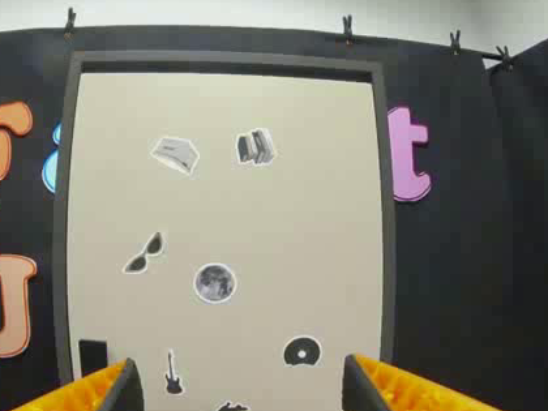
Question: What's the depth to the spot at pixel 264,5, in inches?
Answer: 55.5

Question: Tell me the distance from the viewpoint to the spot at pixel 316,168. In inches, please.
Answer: 17.9

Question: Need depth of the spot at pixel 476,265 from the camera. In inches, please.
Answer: 43.4

